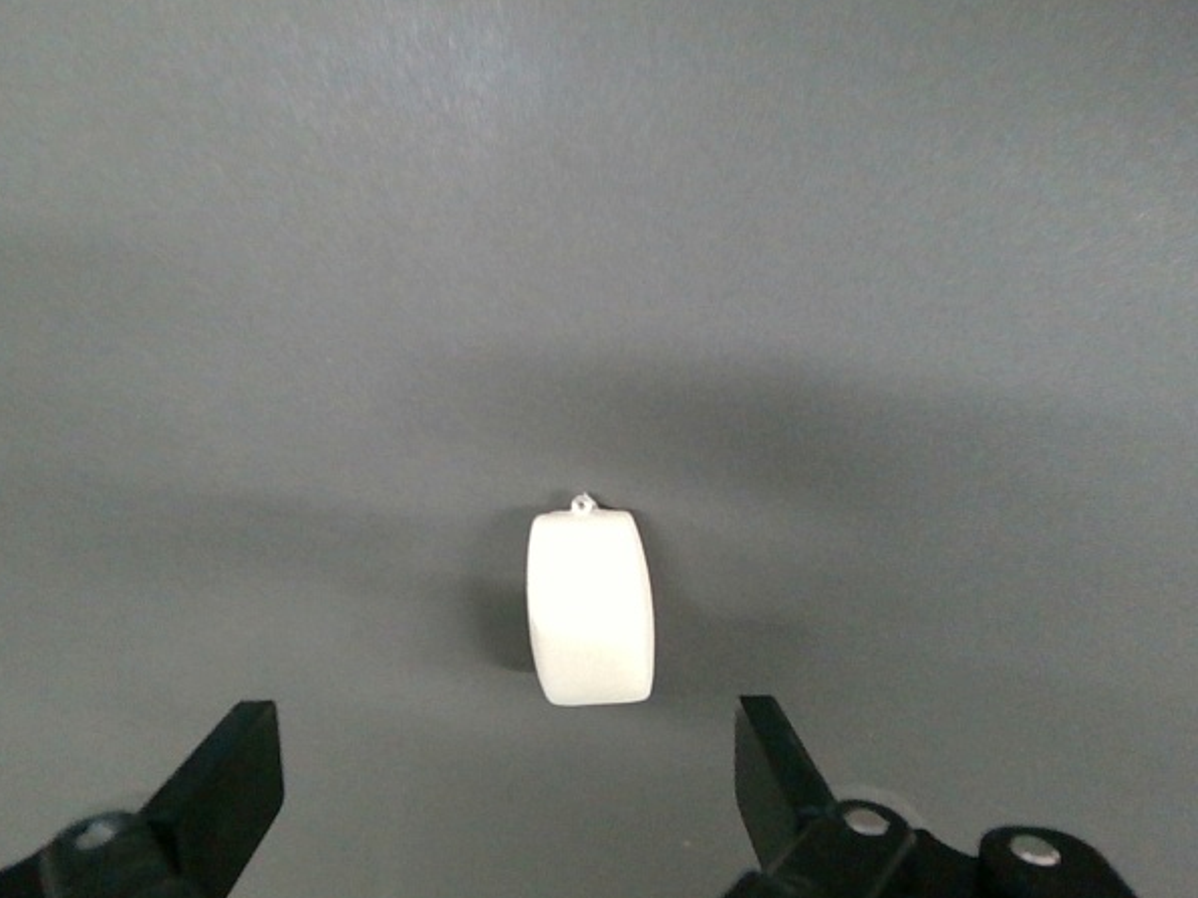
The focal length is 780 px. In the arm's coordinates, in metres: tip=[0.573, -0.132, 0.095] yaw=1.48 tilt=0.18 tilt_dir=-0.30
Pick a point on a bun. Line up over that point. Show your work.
Bun: at (592, 611)
Spot straight below the gripper: (534, 600)
Offset right in the image ≈ 0.017 m
Offset up in the image ≈ -0.002 m
Image right, in the arm's axes = (cos(yaw), sin(yaw)) = (cos(1.48), sin(1.48)) = (0.091, 0.996)
Image up, in the arm's axes = (-sin(yaw), cos(yaw)) = (-0.996, 0.091)
Move = offset right * image right + offset up * image up = 0.017 * (0.091, 0.996) + (-0.002) * (-0.996, 0.091) = (0.004, 0.017) m
New position = tip + move = (0.573, -0.132) + (0.004, 0.017) = (0.577, -0.115) m
Length of the move = sqrt(0.004^2 + 0.017^2) = 0.017 m
Lined up already (within 0.02 m)? 0.017 < 0.02, so yes
